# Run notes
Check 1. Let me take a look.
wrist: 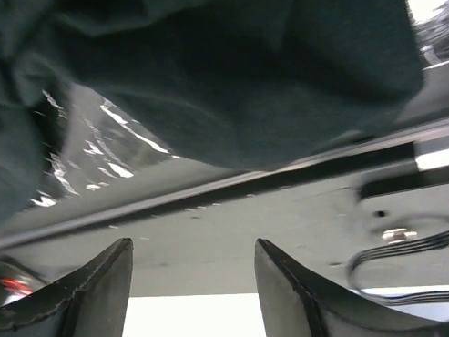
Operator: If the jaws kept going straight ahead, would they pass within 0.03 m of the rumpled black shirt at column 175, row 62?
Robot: Nope
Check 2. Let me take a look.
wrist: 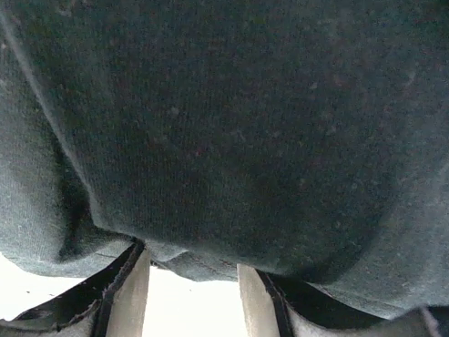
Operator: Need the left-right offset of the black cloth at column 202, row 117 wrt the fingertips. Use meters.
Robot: 0.003 m to the right, roughly.
